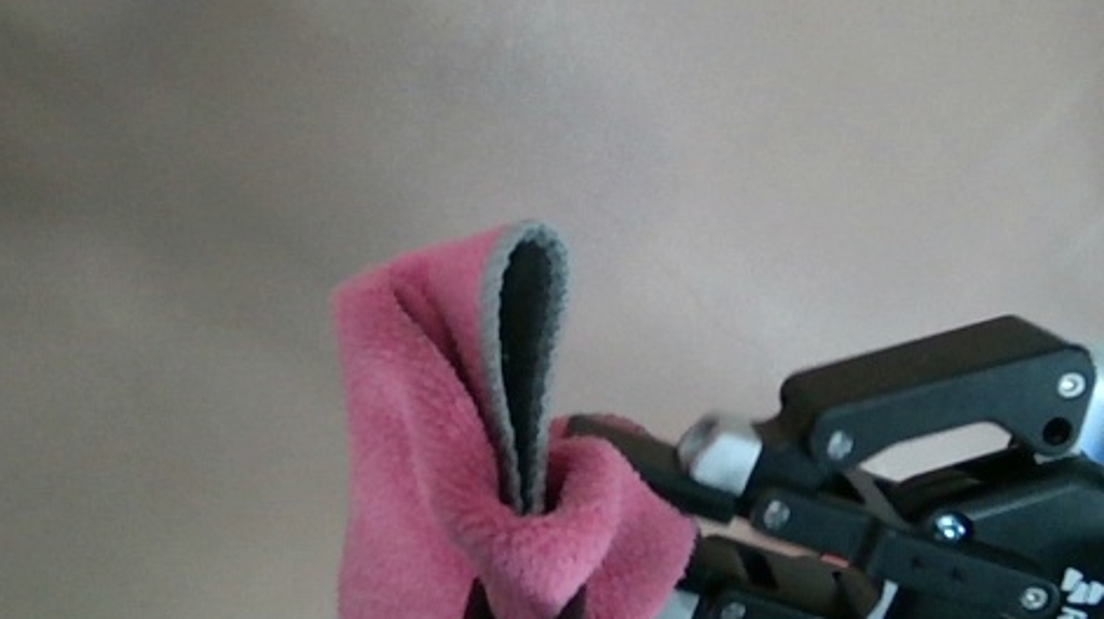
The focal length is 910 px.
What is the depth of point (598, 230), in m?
0.54
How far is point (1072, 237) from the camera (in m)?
0.84
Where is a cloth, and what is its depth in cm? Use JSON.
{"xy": [479, 488], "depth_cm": 14.1}
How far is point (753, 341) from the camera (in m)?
0.67
